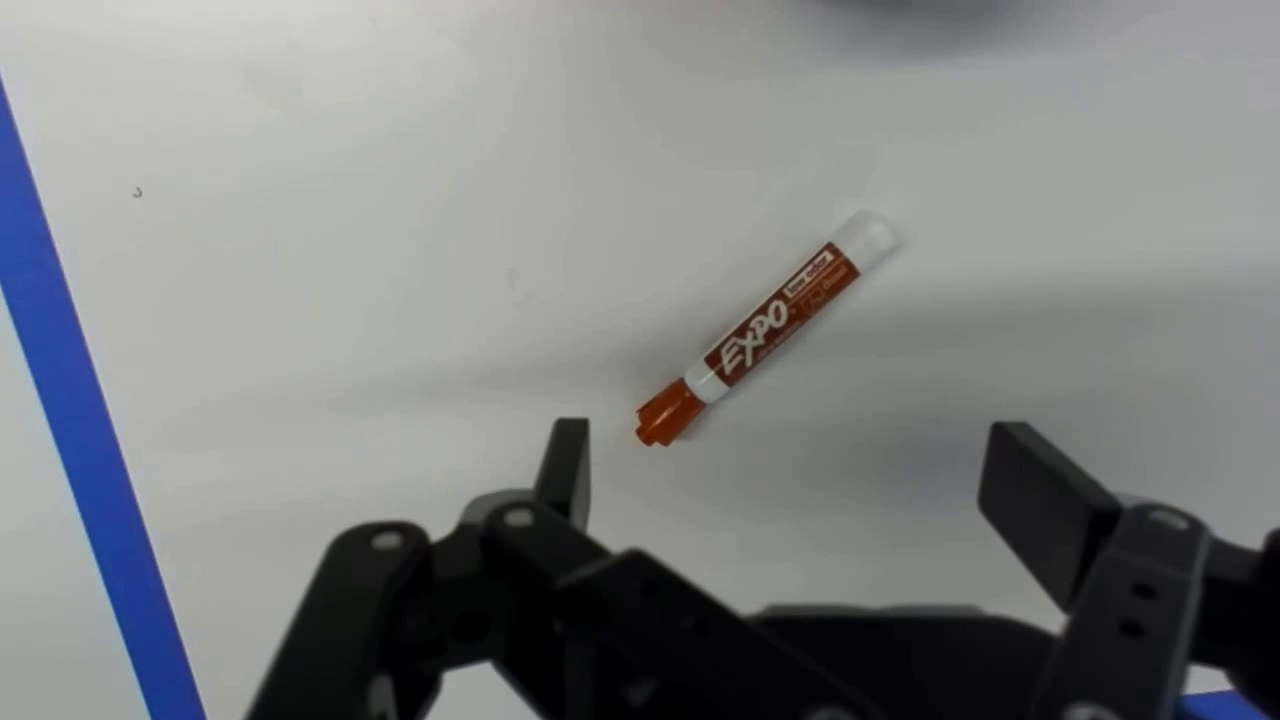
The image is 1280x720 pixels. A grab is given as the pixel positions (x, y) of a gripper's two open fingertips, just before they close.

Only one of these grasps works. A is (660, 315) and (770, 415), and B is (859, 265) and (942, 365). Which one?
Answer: A

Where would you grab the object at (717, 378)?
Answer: [[725, 294], [786, 364]]

